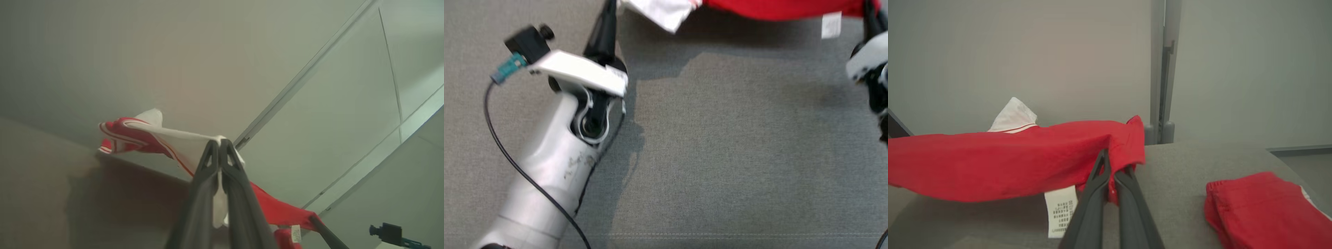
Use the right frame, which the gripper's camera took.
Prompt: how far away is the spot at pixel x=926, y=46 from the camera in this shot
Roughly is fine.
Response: Approx. 49 cm

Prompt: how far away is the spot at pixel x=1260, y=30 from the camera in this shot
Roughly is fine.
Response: Approx. 41 cm

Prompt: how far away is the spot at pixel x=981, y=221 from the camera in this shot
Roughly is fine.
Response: Approx. 25 cm

